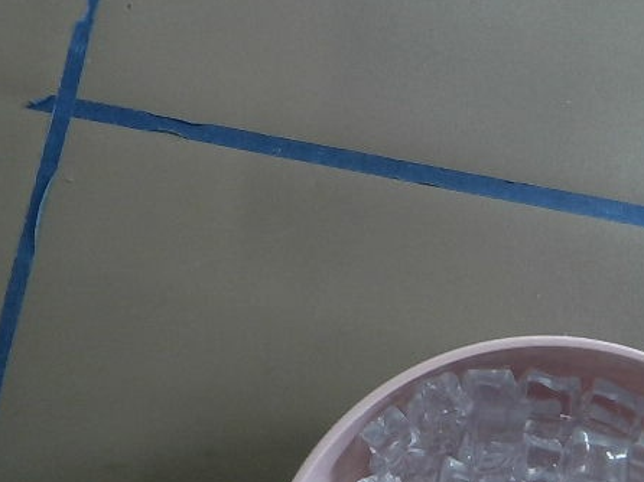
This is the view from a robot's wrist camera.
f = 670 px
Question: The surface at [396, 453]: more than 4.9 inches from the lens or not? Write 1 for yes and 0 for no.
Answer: 1

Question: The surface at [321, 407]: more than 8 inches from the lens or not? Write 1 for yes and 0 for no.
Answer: 1

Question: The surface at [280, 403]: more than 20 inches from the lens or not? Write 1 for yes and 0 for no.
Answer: 0

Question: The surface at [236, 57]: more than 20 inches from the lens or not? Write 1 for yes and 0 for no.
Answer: 0

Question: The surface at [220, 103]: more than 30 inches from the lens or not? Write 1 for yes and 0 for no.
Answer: 0

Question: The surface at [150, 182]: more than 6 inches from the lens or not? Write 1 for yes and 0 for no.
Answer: 1

